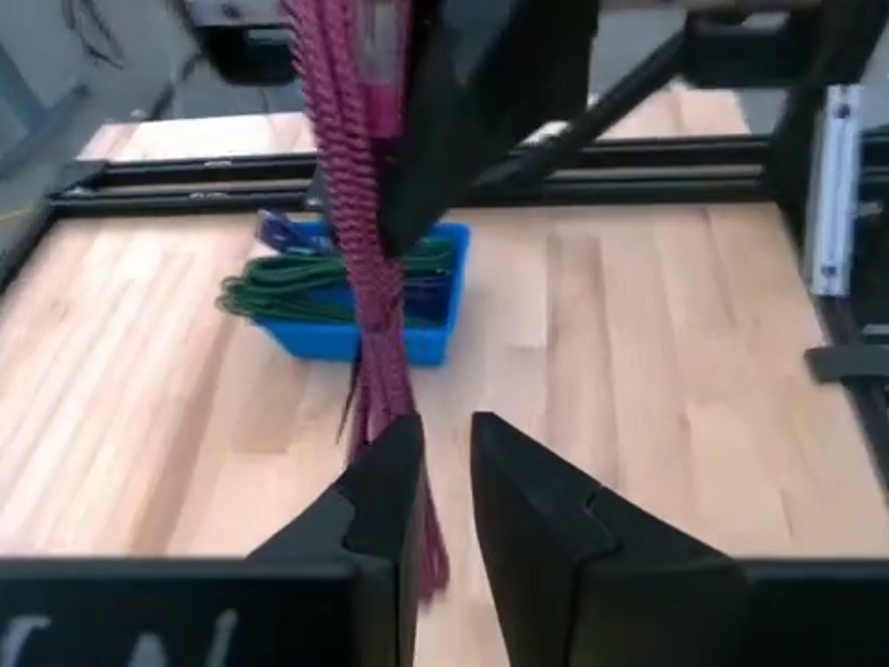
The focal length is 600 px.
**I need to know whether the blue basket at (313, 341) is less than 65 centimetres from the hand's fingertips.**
Yes

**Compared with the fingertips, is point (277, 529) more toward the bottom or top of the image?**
Bottom

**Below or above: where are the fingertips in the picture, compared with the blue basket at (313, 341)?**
Below

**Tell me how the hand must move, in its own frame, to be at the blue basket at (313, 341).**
Left 7.3 centimetres, down 10.1 centimetres and forward 32.8 centimetres

